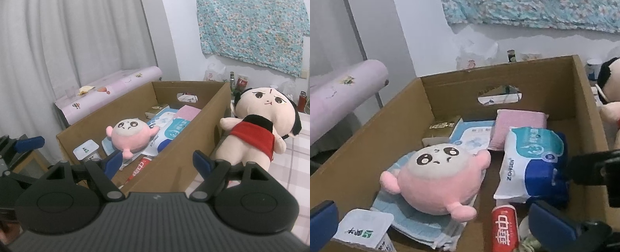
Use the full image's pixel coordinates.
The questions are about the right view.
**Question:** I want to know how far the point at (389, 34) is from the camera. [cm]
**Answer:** ~141.2 cm.

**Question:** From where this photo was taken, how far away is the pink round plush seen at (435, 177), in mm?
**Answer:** ~301 mm.

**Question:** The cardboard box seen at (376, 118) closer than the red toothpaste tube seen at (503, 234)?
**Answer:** No.

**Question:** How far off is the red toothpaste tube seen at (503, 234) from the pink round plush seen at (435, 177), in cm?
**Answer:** ~9.3 cm.

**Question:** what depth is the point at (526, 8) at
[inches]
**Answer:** ~64.7 in.

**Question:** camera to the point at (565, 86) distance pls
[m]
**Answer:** ~0.451 m.

